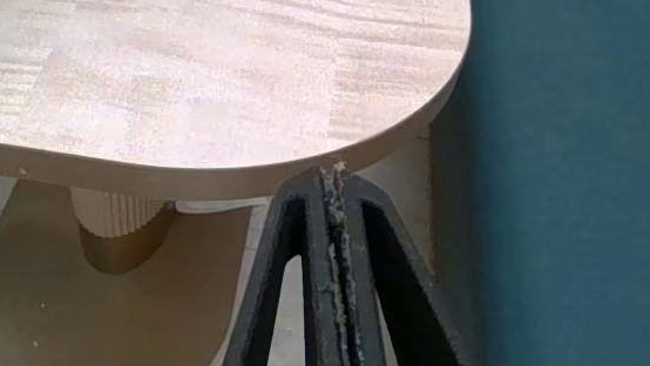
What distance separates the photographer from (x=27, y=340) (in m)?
0.994

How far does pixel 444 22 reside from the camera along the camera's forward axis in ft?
1.289

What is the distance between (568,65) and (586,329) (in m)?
0.335

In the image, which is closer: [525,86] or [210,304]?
[525,86]

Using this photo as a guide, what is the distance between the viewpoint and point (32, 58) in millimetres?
334

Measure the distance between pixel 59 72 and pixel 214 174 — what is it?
9.1cm

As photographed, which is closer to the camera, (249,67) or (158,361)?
(249,67)

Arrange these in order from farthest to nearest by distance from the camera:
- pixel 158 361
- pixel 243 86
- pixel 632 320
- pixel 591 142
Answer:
pixel 158 361
pixel 591 142
pixel 632 320
pixel 243 86

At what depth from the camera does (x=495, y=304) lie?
0.645 m

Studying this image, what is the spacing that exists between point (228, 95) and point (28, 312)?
2.683 ft

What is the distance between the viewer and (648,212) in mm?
705

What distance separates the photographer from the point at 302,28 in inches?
14.61

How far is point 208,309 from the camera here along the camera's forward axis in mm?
1063

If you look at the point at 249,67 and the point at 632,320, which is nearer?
the point at 249,67

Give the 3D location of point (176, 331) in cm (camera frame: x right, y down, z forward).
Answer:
(-21.1, 20.7, 103.1)

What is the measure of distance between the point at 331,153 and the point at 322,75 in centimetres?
5.0

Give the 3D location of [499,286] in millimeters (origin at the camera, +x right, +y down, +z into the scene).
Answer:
(145, 89, 656)

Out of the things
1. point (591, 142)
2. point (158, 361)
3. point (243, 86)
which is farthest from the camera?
point (158, 361)

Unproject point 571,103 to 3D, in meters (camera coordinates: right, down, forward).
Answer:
(0.245, -0.079, 0.795)

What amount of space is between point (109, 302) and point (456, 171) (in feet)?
1.736

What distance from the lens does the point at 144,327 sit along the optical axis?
3.382 feet

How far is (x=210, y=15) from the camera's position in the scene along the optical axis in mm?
370

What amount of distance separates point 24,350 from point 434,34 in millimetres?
815
